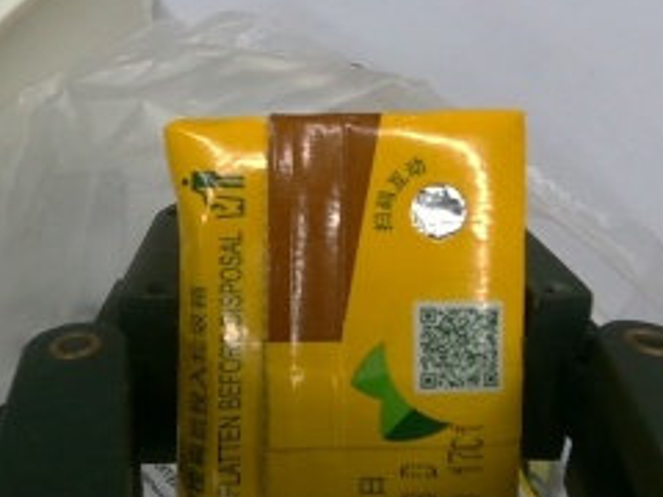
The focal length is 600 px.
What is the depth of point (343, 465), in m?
0.074
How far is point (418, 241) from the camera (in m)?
0.073
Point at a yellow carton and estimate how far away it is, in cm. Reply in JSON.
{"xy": [349, 211], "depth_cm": 7.3}
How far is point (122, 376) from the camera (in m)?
0.066
